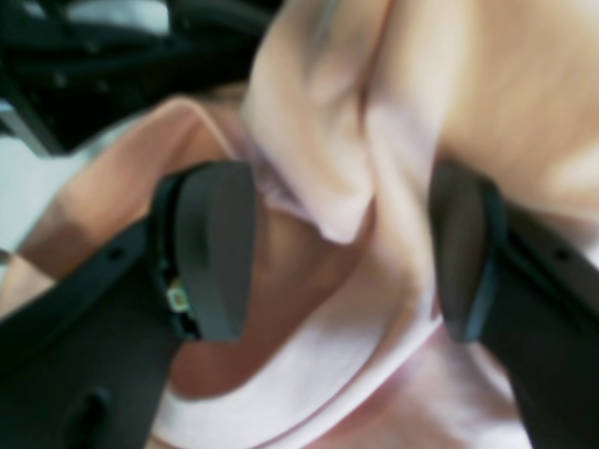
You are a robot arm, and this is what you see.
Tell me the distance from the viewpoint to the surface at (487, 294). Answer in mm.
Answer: ~81 millimeters.
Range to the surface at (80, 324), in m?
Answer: ~0.066 meters.
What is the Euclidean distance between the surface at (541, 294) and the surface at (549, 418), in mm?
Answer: ~21 millimeters.
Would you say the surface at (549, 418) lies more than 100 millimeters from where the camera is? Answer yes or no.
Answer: No.
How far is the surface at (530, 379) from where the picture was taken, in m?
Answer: ~0.072 meters.
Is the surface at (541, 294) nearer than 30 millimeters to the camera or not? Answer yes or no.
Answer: No.
